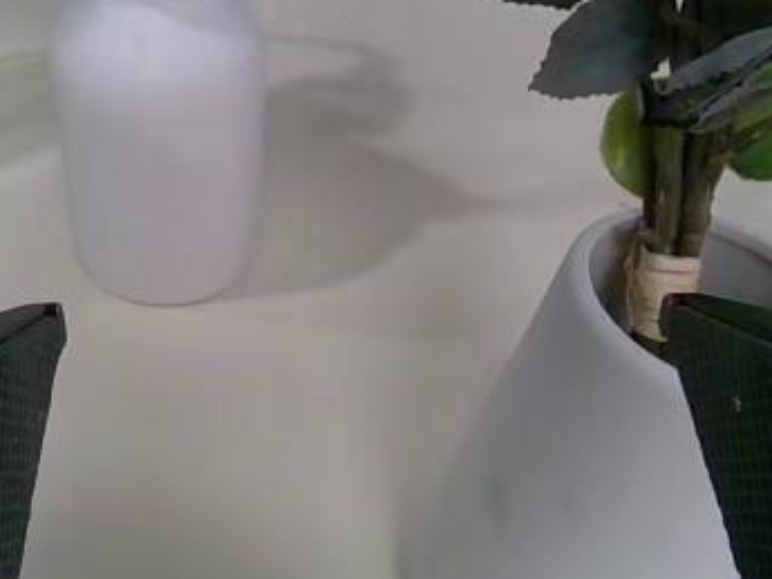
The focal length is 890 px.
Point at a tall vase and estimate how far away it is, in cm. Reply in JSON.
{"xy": [159, 52], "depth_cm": 28.2}
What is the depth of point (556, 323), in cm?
18.8
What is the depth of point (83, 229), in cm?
33.5
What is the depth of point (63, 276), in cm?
35.3
